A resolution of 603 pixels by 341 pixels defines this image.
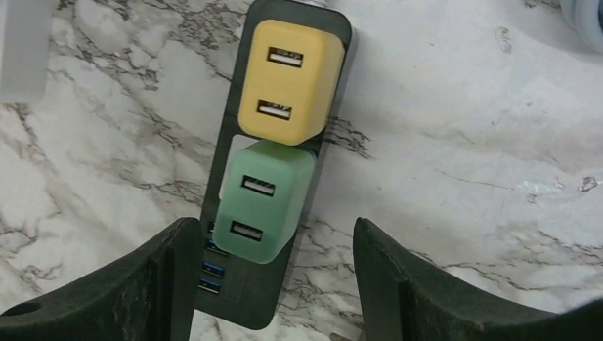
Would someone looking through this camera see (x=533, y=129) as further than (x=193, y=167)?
No

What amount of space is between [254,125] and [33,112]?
18.1cm

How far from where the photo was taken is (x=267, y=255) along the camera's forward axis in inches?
6.21

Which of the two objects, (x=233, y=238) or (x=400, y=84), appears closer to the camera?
(x=233, y=238)

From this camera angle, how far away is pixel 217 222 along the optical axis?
0.521 ft

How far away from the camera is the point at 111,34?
0.774 ft

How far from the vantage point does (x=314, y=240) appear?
23.3 cm

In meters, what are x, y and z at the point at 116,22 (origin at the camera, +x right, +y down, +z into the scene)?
(-0.104, -0.083, 0.234)

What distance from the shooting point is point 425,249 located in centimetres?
22.2

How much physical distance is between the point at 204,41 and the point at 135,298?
0.561 feet

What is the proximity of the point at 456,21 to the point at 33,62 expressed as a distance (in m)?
0.229

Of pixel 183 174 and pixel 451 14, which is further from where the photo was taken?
pixel 183 174

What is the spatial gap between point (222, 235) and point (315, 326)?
0.110 meters

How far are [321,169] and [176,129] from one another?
85mm

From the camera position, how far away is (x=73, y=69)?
0.244 m

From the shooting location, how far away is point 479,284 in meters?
0.220

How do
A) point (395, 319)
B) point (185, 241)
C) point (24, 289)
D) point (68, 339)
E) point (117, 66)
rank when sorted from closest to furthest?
1. point (68, 339)
2. point (395, 319)
3. point (185, 241)
4. point (117, 66)
5. point (24, 289)

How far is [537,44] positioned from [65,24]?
0.250 metres

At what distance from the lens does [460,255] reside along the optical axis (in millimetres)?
219

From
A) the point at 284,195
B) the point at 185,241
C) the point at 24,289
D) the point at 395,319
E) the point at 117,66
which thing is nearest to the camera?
the point at 395,319

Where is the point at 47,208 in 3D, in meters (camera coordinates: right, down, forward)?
(-0.161, 0.024, 0.263)

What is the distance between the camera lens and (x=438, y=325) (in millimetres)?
63

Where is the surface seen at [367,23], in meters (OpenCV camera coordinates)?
(0.033, -0.072, 0.210)
